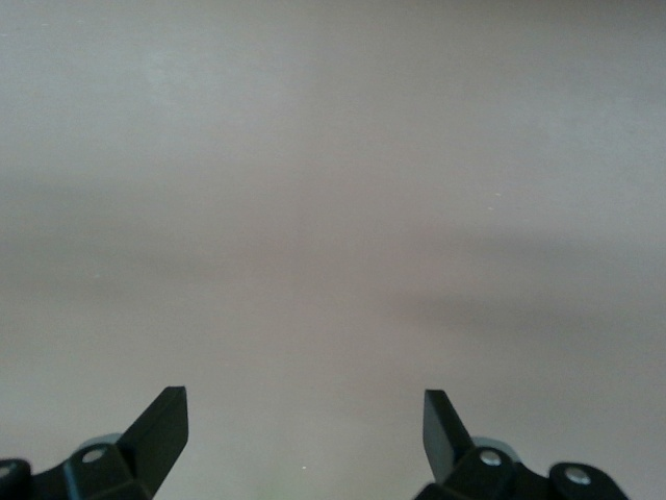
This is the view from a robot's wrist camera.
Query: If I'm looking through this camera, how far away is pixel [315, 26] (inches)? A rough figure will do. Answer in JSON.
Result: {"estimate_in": 18}
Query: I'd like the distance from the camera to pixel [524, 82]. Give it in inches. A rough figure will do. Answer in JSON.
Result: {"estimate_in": 18}
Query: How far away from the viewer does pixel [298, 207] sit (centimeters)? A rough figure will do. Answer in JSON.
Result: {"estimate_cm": 52}
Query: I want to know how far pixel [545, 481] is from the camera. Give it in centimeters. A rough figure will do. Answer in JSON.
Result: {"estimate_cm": 10}
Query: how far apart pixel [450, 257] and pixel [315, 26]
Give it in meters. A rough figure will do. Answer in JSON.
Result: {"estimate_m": 0.32}
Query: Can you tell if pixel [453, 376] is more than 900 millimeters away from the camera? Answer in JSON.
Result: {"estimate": false}
